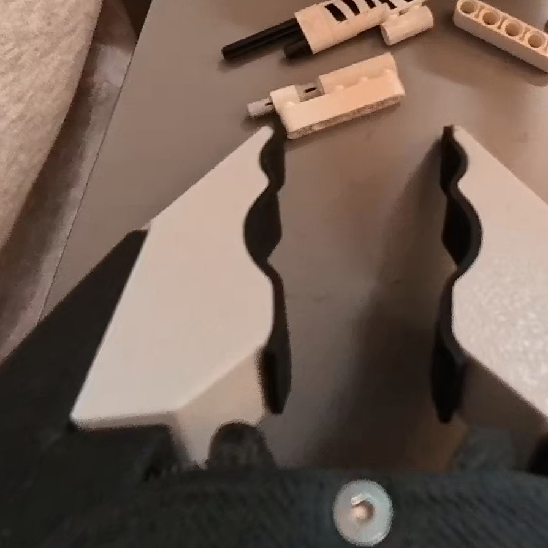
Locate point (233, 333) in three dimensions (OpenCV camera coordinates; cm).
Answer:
(-0.5, 0.7, 7.8)

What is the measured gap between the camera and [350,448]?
0.15 m

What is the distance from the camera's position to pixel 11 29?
0.504 feet

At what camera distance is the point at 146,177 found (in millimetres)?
165

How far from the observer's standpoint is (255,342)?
0.08 meters

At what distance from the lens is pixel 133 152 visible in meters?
0.17

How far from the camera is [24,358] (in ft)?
0.27

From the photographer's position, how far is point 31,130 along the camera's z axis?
0.16m

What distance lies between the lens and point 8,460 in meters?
0.07

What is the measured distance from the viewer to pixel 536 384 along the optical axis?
6.5cm

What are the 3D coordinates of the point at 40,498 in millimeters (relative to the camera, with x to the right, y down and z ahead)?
(-24, 23, 67)
